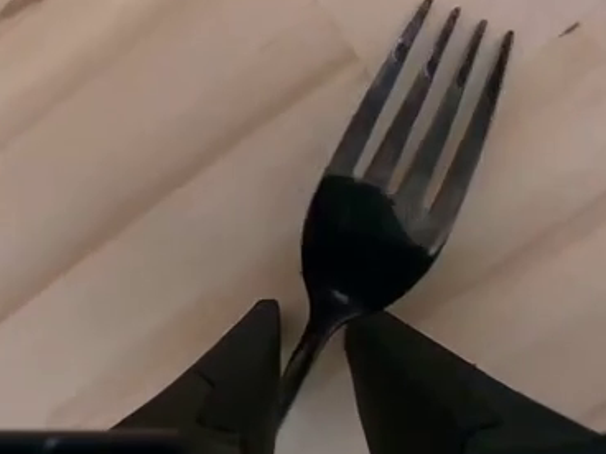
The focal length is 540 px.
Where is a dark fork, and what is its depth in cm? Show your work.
Position in the image: (376, 231)
Edge pixels: (318, 189), (442, 246)
Size in pixels = √((442 - 318)² + (246 - 189)²) = 136 px
Real size ≈ 2.4 cm
Distance = focal length × real size / size in pixels = 540 × 2.4 / 136 = 9.5 cm
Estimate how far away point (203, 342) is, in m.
0.11
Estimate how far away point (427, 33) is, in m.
0.10
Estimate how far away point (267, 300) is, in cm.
10.3
